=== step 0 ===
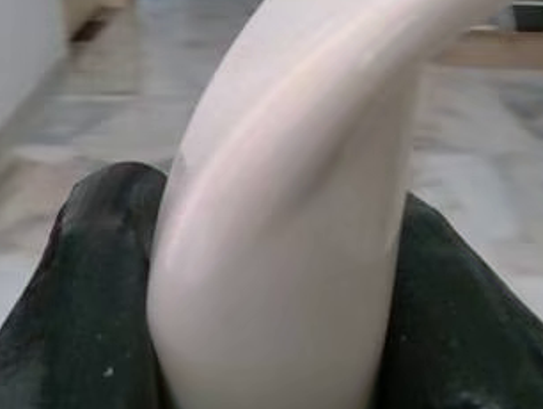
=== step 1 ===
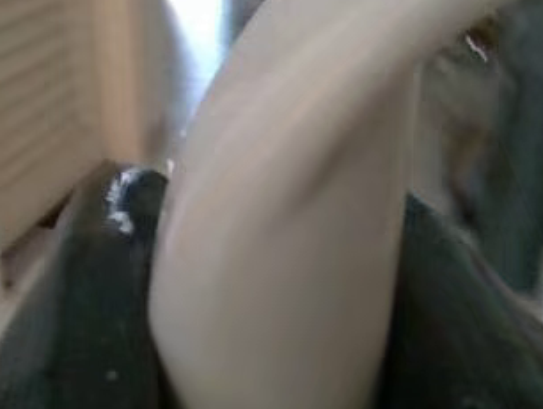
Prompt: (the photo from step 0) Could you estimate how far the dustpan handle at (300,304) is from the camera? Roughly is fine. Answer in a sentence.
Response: Relative to the camera, the dustpan handle at (300,304) sits at a depth of 2 in.

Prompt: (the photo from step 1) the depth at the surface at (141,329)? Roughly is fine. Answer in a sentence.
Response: The camera's distance to the surface at (141,329) comes out to 2 in.

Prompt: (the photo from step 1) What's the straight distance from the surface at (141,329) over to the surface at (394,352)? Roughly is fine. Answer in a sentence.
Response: The distance from the surface at (141,329) to the surface at (394,352) is 1 in.

